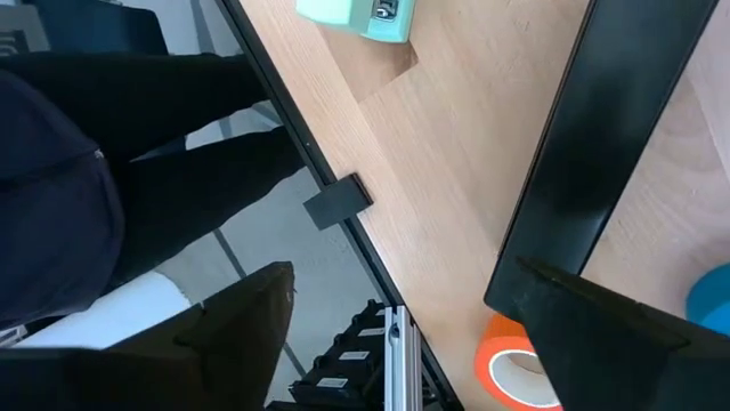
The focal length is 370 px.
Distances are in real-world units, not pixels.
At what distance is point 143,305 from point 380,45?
227.5 cm

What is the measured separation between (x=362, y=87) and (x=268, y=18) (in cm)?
7.7

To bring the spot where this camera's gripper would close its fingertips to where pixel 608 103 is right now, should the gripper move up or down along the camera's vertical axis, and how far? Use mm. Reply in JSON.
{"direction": "up", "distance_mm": 52}

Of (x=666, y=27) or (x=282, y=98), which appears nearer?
(x=666, y=27)

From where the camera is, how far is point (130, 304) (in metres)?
1.998

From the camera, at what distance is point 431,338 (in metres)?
0.268

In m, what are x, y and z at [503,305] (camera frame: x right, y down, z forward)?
(0.058, 0.040, 0.156)

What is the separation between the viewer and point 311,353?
1817 millimetres

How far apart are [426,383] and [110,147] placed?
0.491m

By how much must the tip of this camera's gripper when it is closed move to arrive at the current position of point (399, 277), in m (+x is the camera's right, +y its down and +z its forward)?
(0.013, 0.029, 0.151)

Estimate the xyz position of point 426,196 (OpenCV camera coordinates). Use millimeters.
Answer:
(36, -8, 222)

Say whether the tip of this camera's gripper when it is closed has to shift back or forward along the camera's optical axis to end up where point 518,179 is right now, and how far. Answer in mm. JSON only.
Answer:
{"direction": "forward", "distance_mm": 79}

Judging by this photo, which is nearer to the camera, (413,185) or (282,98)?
(413,185)

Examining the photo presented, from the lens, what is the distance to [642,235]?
168 millimetres

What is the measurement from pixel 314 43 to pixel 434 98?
0.267 ft

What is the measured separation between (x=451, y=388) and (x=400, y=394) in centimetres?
4.9

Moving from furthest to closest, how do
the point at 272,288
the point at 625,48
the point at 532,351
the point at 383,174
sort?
the point at 383,174 > the point at 532,351 > the point at 625,48 > the point at 272,288

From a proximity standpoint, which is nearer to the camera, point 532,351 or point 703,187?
point 703,187

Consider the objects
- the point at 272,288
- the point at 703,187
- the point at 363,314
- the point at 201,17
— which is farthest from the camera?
the point at 201,17

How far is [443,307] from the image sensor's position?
25.0cm

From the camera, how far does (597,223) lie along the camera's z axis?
0.422 feet

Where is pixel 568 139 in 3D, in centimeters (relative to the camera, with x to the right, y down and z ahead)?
(6.8, -2.4, 12.4)

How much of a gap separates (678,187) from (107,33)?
40.51 inches

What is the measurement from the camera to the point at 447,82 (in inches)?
7.37

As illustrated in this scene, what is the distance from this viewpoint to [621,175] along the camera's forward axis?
0.120m

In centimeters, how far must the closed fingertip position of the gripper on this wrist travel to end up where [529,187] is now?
6.2

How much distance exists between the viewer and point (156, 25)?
2.692 ft
